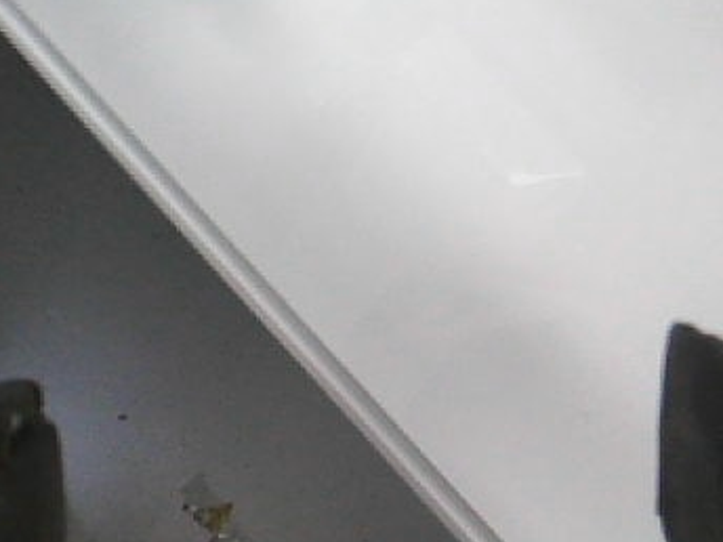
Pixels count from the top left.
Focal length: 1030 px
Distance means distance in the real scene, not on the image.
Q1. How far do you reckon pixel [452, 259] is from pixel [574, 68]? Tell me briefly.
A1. Roughly 3.6 in in a straight line.

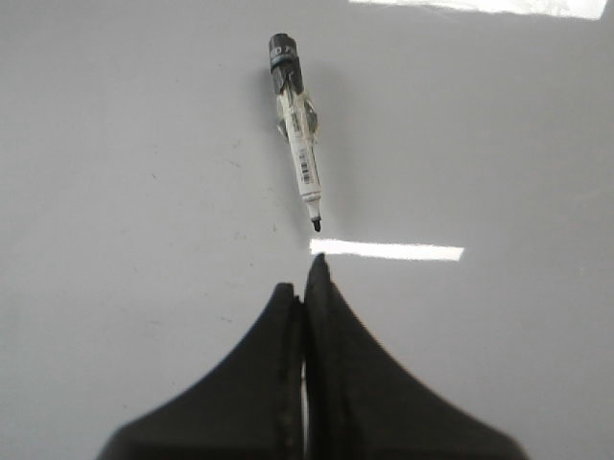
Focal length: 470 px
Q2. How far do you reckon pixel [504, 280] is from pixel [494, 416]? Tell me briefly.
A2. Roughly 3.7 in in a straight line.

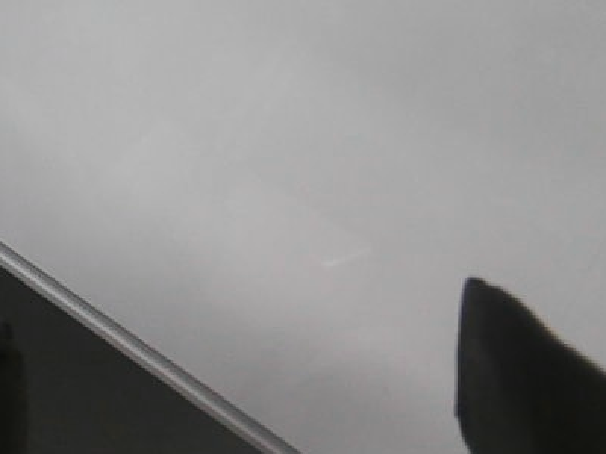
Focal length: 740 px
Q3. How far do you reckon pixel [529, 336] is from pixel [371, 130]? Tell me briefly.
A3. Roughly 10.6 in in a straight line.

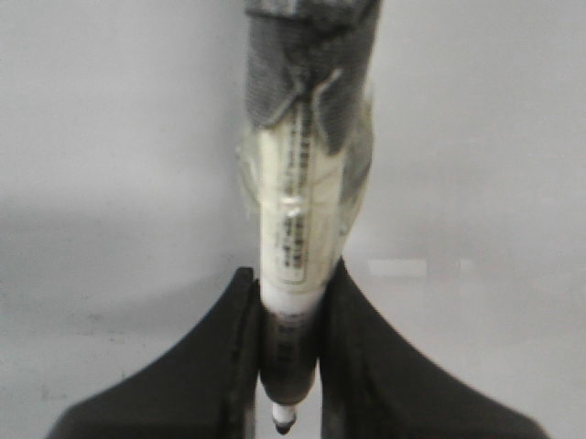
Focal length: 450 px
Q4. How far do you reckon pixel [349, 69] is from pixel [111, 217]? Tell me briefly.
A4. Roughly 2.9 in in a straight line.

